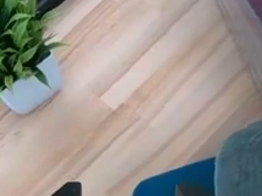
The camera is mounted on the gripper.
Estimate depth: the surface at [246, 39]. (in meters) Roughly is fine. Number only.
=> 0.40
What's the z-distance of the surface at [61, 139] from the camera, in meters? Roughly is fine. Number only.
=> 0.41
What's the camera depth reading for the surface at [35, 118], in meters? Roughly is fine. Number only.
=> 0.42
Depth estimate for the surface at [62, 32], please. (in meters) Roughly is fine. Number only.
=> 0.48
